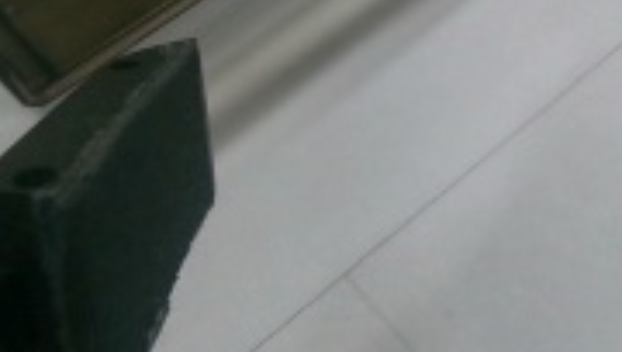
> Tell me the distance from the viewpoint to pixel x=502, y=246.
6.2 inches.
> How far off is pixel x=57, y=229 from whoever took this picture?
2.9 inches.
> What's the range from the camera to pixel x=153, y=112?
3.6 inches.
> Camera distance of pixel x=233, y=74?
7.5 inches.
> What distance is pixel x=554, y=308 from the camera at?
5.9 inches.
